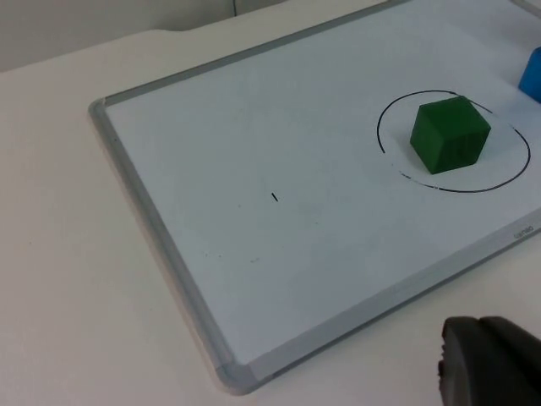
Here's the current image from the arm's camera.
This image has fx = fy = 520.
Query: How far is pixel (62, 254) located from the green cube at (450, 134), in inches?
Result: 14.6
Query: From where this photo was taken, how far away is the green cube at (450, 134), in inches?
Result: 19.0
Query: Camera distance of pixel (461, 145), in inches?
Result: 19.4
